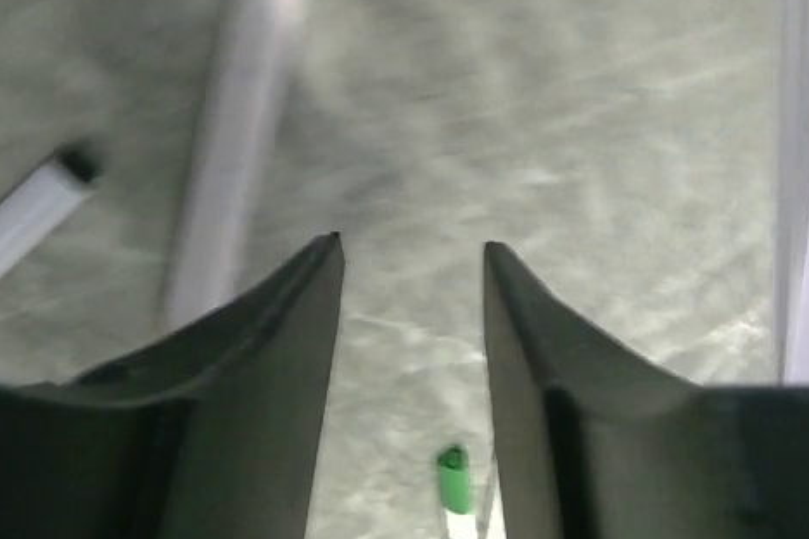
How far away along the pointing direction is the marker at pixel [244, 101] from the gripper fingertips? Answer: 1.1 in.
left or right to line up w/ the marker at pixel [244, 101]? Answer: Left.
